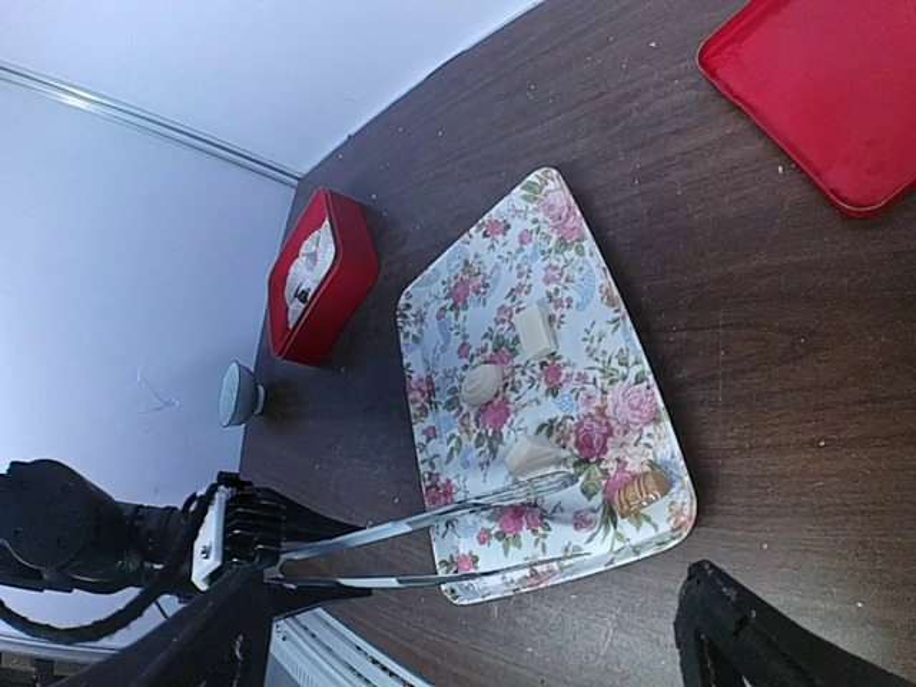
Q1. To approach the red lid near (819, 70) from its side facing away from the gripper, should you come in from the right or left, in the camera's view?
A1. right

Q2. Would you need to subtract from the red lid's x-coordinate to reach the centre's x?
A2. yes

